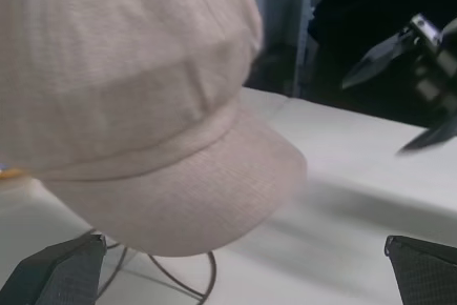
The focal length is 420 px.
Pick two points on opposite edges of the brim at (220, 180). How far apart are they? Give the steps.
Real span ≈ 11.9 cm
Endpoints: (96, 228), (298, 151)
Span in pixels = √((298 - 96)² + (228 - 151)²) = 216 px
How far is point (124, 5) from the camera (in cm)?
15.3
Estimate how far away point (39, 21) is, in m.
0.152
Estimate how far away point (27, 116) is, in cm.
16.3
